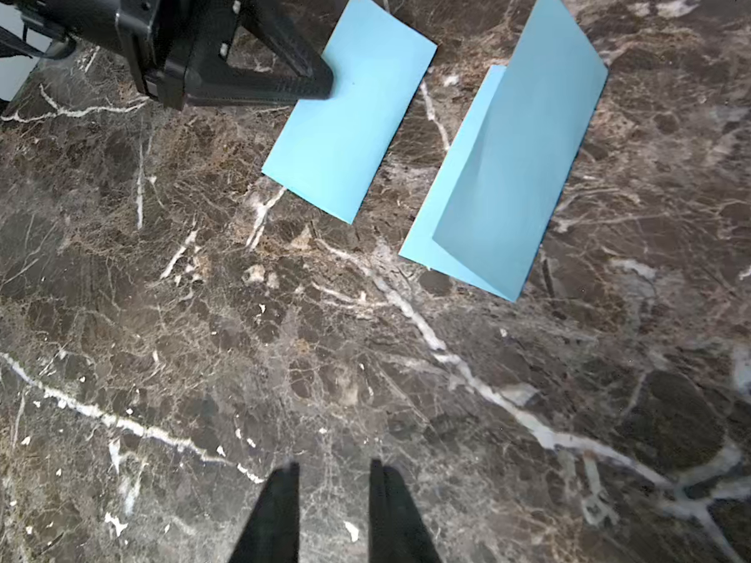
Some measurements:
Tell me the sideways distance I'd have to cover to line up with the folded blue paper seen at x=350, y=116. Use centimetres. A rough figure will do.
right by 1 cm
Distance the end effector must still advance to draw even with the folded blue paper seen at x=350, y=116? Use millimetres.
179 mm
